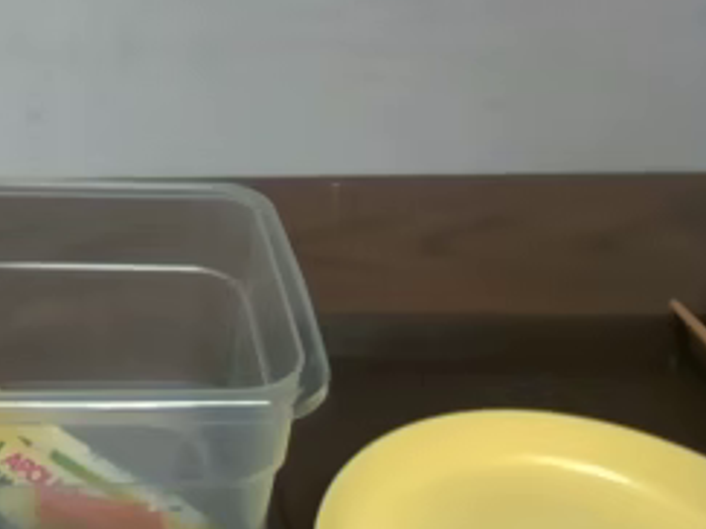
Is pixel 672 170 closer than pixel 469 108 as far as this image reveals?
No

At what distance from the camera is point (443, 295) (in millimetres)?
521

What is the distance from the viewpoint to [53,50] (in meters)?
0.551

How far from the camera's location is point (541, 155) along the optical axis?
2.249ft

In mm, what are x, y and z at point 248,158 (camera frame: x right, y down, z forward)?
(-70, -68, 620)

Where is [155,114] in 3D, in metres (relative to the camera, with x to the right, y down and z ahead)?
(-0.124, -0.094, 0.588)

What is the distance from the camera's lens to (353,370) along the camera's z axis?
43.8 centimetres

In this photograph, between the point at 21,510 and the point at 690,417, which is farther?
the point at 690,417

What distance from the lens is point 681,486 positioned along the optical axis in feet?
1.259

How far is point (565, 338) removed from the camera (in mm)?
488

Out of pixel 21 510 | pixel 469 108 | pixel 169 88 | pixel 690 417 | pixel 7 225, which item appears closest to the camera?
pixel 21 510

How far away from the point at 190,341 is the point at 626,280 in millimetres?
287

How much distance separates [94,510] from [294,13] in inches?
15.95

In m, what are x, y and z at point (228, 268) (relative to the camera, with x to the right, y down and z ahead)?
(-0.047, 0.002, 0.349)

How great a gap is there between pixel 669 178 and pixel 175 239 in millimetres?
460

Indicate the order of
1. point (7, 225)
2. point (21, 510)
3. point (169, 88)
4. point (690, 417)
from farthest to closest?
point (169, 88) > point (690, 417) > point (7, 225) > point (21, 510)

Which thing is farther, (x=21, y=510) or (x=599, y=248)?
(x=599, y=248)

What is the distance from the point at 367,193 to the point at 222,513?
1.257ft

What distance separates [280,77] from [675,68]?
0.264 meters

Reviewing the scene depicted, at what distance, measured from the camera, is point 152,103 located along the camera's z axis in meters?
0.584

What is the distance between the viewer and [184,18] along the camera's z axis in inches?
22.38

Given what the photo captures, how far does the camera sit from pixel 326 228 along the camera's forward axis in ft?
1.874

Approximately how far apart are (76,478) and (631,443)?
23.5 centimetres
